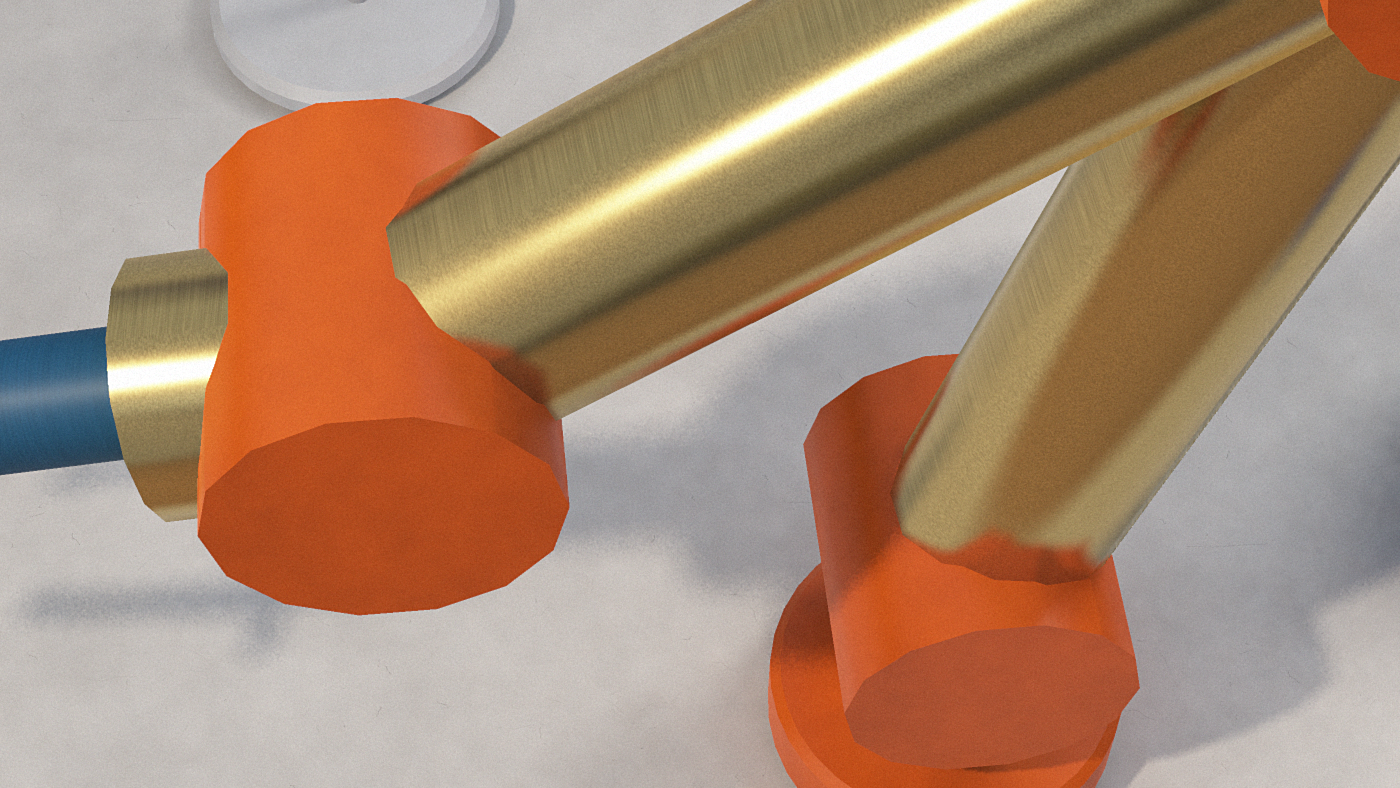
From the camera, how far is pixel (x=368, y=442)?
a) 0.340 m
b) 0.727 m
b
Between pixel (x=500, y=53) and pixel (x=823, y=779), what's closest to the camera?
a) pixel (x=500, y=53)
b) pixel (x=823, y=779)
b
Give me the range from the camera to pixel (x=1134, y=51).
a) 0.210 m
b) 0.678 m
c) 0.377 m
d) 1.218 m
b
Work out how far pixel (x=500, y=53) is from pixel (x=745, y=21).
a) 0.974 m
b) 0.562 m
b
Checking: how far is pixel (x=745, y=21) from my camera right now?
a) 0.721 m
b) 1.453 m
a
